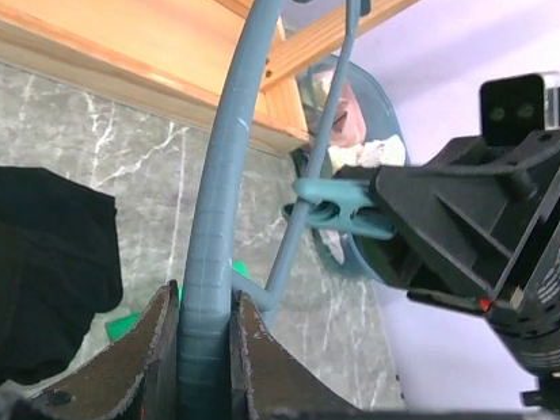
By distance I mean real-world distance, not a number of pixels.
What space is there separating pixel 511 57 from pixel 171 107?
0.556m

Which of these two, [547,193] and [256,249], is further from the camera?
[256,249]

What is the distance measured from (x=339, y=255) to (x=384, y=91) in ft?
1.077

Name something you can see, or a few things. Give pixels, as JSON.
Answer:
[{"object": "hanger", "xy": [223, 168]}]

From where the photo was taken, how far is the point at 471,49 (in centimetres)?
88.8

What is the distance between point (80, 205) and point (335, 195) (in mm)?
286

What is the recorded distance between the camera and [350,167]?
0.254 m

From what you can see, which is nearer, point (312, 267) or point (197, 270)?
point (197, 270)

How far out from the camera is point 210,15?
28.82 inches

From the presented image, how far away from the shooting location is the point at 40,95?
1.514 feet

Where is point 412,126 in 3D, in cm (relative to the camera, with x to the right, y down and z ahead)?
(22.4, -14.1, 93.4)

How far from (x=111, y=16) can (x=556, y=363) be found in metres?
0.519

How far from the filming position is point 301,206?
236 mm

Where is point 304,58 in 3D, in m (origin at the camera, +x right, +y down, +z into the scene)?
(0.031, -0.201, 0.726)

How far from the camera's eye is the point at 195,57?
26.43 inches

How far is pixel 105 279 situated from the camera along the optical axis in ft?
1.345

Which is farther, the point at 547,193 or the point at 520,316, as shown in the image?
the point at 520,316

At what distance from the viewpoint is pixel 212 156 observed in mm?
135
